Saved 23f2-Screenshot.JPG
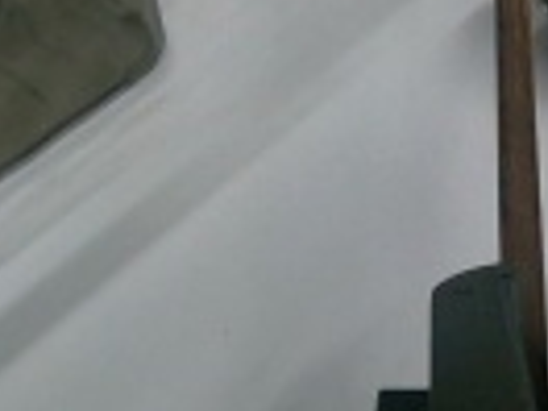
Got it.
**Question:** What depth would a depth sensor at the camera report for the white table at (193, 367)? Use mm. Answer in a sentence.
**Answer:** The white table at (193, 367) has a depth from the camera of 161 mm.

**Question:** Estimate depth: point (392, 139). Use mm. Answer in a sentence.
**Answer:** The scene depth at point (392, 139) is 187 mm.

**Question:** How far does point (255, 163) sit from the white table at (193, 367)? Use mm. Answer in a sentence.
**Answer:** The 3D distance between the white table at (193, 367) and point (255, 163) comes to 45 mm.

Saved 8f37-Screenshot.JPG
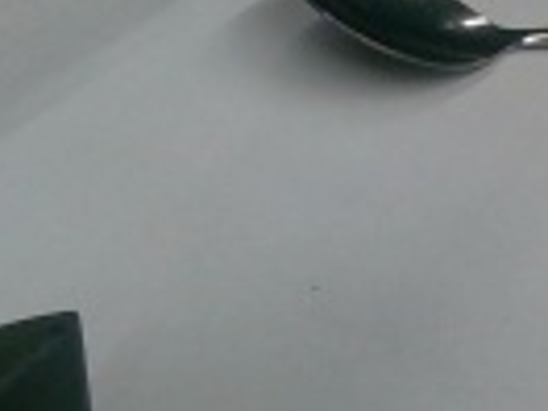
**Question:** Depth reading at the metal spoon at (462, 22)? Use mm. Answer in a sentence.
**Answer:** The metal spoon at (462, 22) lies at roughly 192 mm from the camera.

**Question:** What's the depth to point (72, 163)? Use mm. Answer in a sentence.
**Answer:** In this image, the depth of point (72, 163) is roughly 178 mm.

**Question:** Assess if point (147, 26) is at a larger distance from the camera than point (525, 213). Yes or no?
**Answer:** Yes.

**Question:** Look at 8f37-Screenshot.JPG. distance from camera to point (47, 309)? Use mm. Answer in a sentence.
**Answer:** Looking through the camera, point (47, 309) is about 157 mm away.

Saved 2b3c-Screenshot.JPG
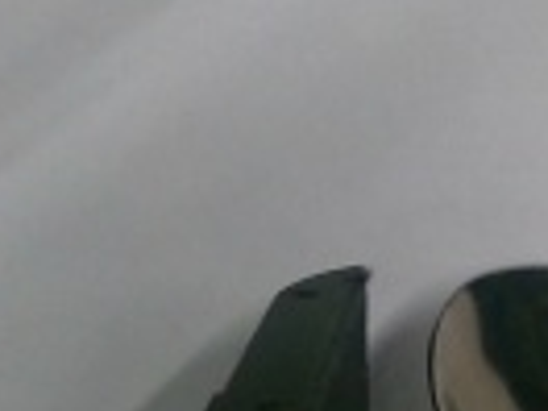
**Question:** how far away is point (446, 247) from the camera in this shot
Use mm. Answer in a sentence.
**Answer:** Measured from the camera, point (446, 247) is 121 mm away.

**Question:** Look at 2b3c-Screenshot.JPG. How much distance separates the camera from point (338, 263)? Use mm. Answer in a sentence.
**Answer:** The scene depth at point (338, 263) is 120 mm.

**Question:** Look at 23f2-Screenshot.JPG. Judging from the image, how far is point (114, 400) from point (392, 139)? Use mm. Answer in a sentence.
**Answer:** The actual distance between point (114, 400) and point (392, 139) is close to 75 mm.

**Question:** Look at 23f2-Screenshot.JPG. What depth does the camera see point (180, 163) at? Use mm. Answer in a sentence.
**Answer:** Seen from the camera, point (180, 163) lies at a depth of 186 mm.

